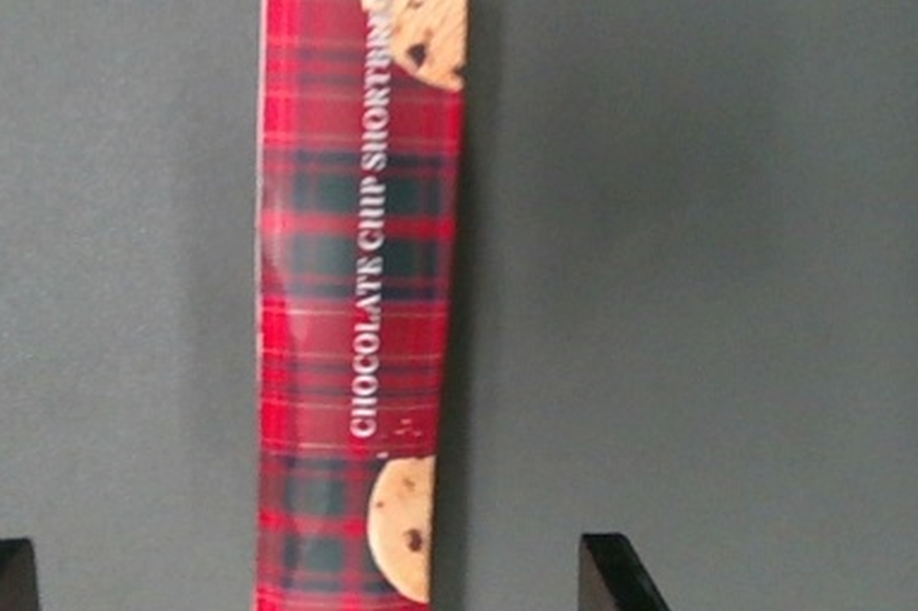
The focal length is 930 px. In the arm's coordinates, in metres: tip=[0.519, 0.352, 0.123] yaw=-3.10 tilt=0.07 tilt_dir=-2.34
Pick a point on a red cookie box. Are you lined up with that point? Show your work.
Red cookie box: pixel (363, 298)
Going straight down, the gripper lands at: (303, 467)
Offset right in the picture ≈ 0.013 m
Offset up in the picture ≈ 0.035 m
Picture right, in the arm's axes = (cos(yaw), sin(yaw)) = (cos(-3.10), sin(-3.10)) = (-0.999, -0.042)
Picture up, in the arm's axes = (-sin(yaw), cos(yaw)) = (0.042, -0.999)
Move = offset right × picture right + offset up × picture up = 0.013 × (-0.999, -0.042) + 0.035 × (0.042, -0.999) = (-0.012, -0.036) m
Target = tip + move = (0.519, 0.352) + (-0.012, -0.036) = (0.507, 0.316) m
Distance to move = √((-0.012)² + (-0.036)²) = 0.038 m
Lined up (within 0.02 m)? 0.038 ≥ 0.02, so no
